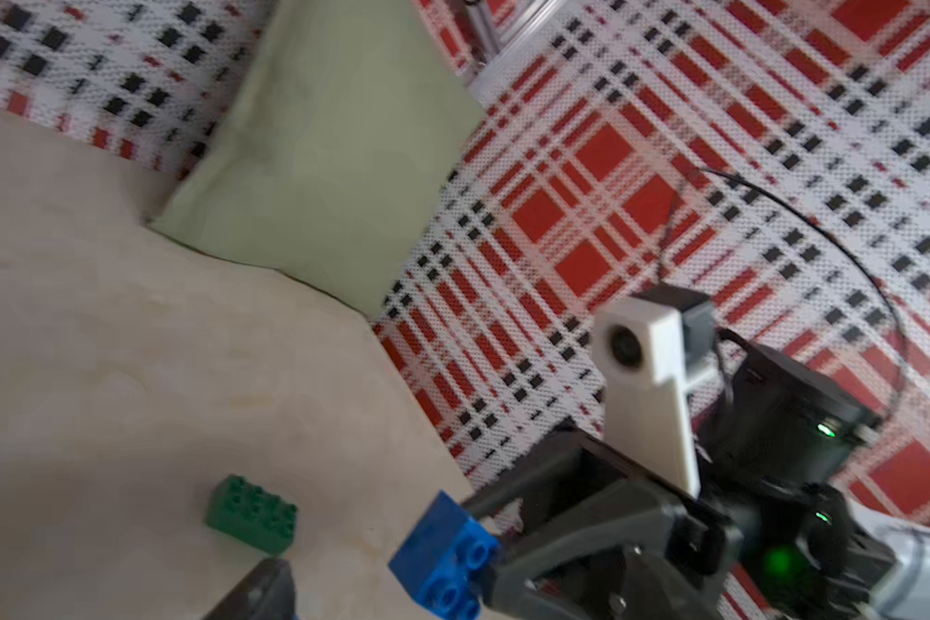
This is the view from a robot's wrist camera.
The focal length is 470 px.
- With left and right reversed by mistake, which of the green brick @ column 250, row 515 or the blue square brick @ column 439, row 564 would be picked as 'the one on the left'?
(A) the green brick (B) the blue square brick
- (B) the blue square brick
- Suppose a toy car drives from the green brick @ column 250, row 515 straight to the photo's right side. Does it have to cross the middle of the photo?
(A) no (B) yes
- (B) yes
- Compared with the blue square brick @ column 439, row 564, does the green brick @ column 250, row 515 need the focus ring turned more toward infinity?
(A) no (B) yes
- (B) yes
